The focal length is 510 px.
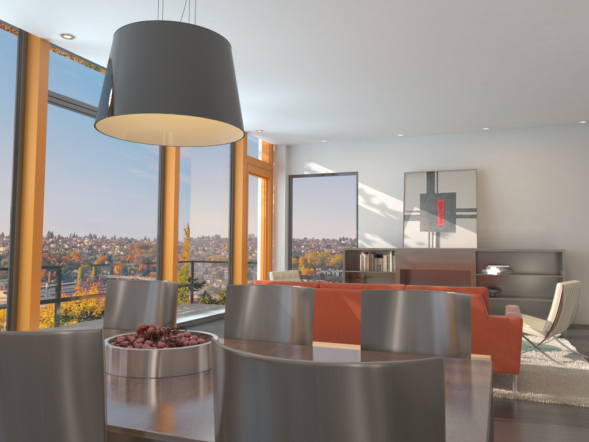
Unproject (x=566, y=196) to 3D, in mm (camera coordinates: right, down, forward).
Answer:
(4340, -319, 8127)

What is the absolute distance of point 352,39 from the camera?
4885 millimetres

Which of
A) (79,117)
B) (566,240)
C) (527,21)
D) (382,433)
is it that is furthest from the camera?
(566,240)

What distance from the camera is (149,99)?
1715mm

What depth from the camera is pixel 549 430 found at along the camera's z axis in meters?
3.26

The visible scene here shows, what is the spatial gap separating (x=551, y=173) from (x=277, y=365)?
8512mm

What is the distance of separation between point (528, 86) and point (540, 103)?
0.89 metres

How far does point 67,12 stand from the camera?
4.35 m

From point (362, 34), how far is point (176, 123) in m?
3.05

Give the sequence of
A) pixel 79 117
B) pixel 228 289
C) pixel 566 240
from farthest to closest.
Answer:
pixel 566 240, pixel 79 117, pixel 228 289

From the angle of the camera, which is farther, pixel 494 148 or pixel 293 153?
pixel 293 153

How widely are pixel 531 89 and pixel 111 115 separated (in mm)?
5965

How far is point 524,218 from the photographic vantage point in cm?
834

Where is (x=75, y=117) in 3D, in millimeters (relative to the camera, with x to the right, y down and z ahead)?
(-2373, -1077, 5530)

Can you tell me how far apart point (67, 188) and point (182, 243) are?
7.23 ft

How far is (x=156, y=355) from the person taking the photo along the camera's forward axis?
1.74m

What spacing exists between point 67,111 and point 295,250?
5385 mm

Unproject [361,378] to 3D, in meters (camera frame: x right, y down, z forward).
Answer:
(0.11, 0.27, 0.85)

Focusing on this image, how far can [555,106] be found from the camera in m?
7.09

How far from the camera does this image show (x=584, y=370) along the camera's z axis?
4751 mm

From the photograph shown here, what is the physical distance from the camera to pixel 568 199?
8.11 m

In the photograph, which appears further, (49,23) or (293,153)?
(293,153)

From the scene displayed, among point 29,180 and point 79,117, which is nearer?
point 29,180
